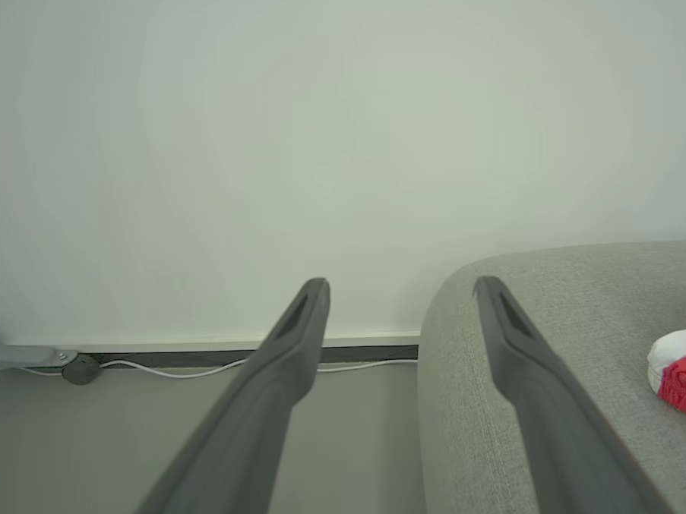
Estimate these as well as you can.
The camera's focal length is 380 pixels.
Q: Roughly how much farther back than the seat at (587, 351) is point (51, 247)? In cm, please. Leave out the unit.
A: 42.5
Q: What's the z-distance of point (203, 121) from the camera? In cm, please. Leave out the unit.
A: 53.9
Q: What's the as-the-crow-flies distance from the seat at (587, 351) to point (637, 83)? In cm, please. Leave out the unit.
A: 36.1
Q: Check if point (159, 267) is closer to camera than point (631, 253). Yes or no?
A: No.
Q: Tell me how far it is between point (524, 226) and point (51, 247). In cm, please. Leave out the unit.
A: 78.8
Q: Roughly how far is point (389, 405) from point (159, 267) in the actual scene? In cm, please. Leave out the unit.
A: 46.0
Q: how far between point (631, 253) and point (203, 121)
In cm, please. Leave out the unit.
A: 56.2
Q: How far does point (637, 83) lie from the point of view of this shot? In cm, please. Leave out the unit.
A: 40.9
